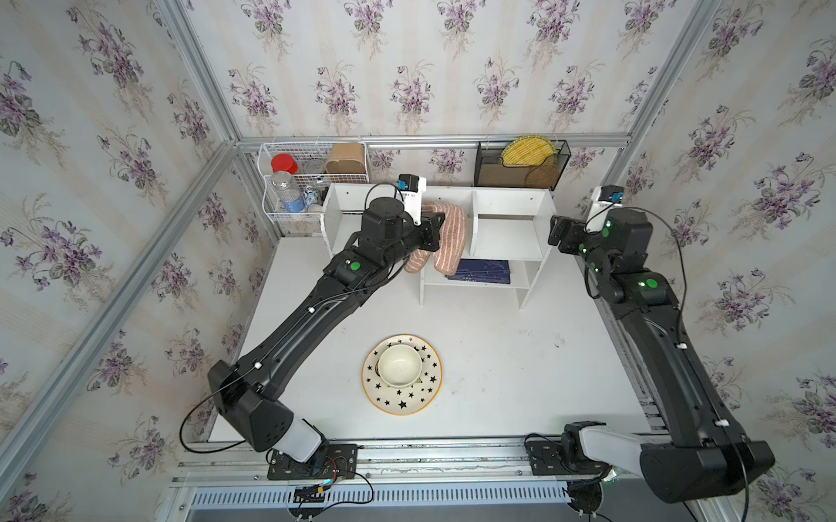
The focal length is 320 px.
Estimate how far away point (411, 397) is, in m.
0.832
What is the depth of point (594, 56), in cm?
83.2
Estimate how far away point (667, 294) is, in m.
0.475
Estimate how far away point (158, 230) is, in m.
0.696
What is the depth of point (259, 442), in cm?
42.3
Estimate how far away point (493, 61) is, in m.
0.837
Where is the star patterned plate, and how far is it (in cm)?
(416, 397), 83.0 cm
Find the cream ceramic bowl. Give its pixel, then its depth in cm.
(399, 365), 87.2 cm
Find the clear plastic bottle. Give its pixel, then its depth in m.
(290, 197), 0.924 m
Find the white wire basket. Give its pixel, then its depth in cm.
(298, 176), 93.6 cm
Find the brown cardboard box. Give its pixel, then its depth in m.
(346, 158), 0.885 m
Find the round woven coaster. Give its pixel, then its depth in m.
(544, 175), 0.987 m
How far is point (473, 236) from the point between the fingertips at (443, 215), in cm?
13.0
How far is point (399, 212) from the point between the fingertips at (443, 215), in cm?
20.2
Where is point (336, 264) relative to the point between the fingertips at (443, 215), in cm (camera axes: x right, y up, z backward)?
-18.4, -10.4, 17.6
